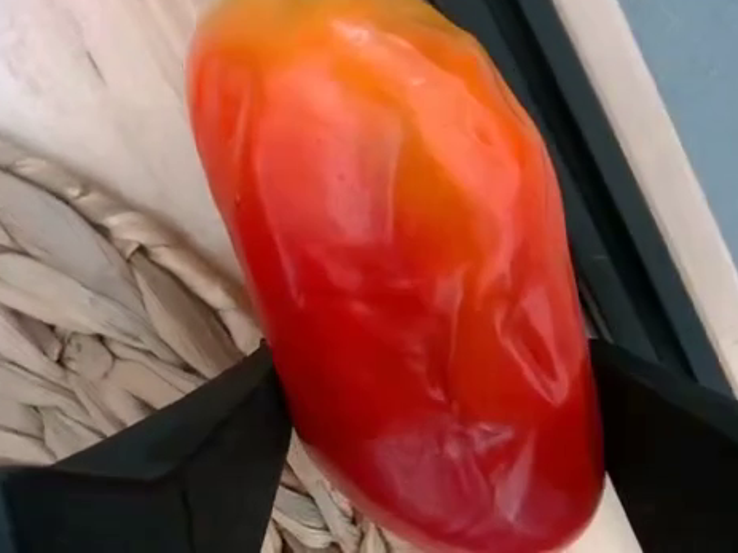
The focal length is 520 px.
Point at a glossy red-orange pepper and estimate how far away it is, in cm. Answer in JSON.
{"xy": [400, 252], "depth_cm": 7.5}
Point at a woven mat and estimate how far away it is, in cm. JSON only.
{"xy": [34, 282], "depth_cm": 12.3}
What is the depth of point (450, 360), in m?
0.078
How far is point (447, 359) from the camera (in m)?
0.078
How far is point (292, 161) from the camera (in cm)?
7.5
